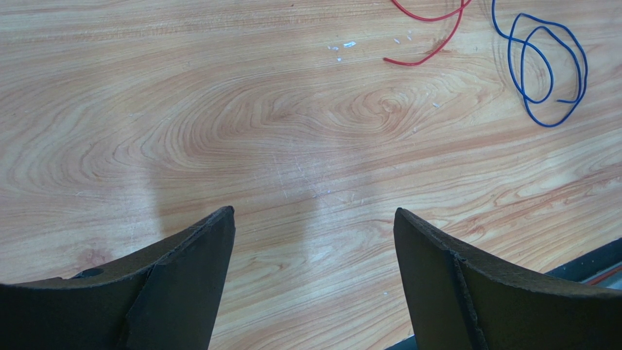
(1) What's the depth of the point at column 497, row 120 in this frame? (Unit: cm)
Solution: about 25.6 cm
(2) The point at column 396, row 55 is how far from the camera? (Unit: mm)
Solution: about 225 mm
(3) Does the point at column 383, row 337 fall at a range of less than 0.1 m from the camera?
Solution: no
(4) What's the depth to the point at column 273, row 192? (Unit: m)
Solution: about 0.196 m
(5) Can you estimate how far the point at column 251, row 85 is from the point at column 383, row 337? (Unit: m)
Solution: about 0.190 m
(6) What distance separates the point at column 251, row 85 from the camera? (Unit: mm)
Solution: about 192 mm
